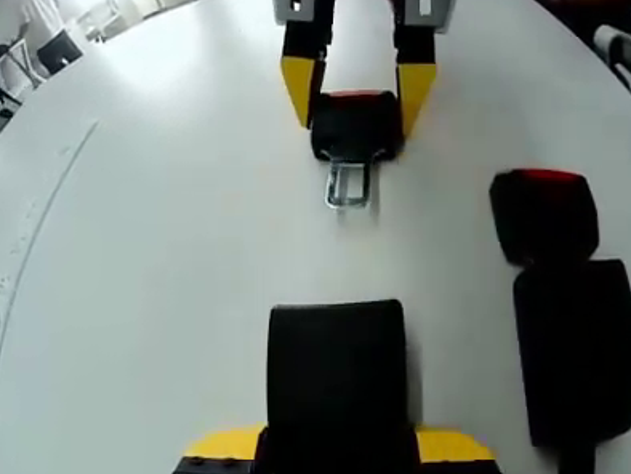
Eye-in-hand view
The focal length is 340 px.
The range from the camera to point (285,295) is 156 millimeters.
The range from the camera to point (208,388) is 138 millimeters.
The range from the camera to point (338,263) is 159 millimeters.
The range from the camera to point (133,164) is 240 millimeters.
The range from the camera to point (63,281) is 193 millimeters.
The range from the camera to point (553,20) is 291 millimeters.
